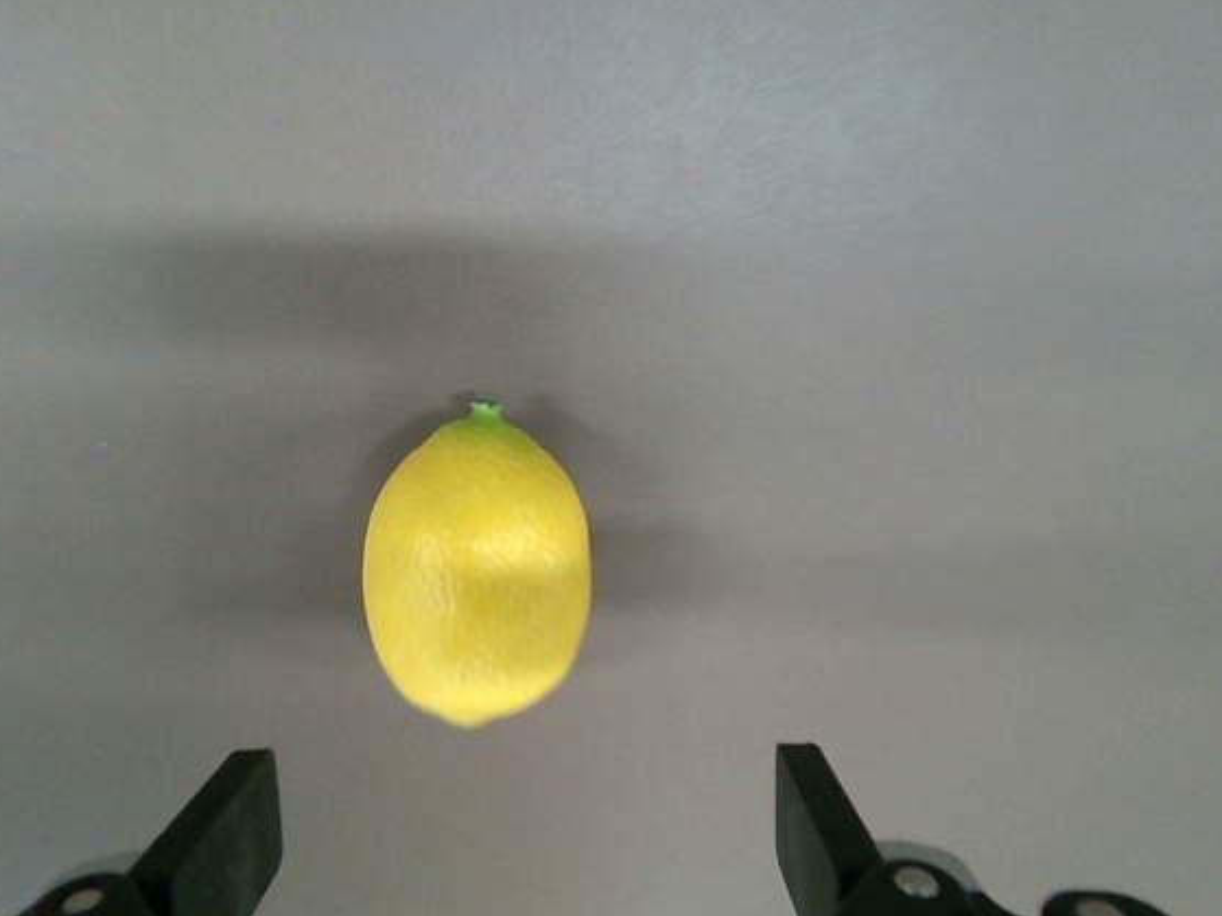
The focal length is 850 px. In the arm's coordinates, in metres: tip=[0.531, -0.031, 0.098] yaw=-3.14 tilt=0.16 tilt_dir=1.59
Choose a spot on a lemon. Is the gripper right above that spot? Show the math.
Lemon: at (479, 567)
Spot straight below the gripper: (539, 624)
Offset right in the picture ≈ -0.014 m
Offset up in the picture ≈ 0.017 m
Picture right, in the arm's axes = (cos(yaw), sin(yaw)) = (cos(-3.14), sin(-3.14)) = (-1.000, -0.002)
Picture up, in the arm's axes = (-sin(yaw), cos(yaw)) = (0.002, -1.000)
Move = offset right × picture right + offset up × picture up = -0.014 × (-1.000, -0.002) + 0.017 × (0.002, -1.000) = (0.014, -0.017) m
New position = tip + move = (0.531, -0.031) + (0.014, -0.017) = (0.545, -0.048) m
Length of the move = √(0.014² + (-0.017)²) = 0.022 m
Lined up (within 0.02 m)? 0.022 ≥ 0.02, so no
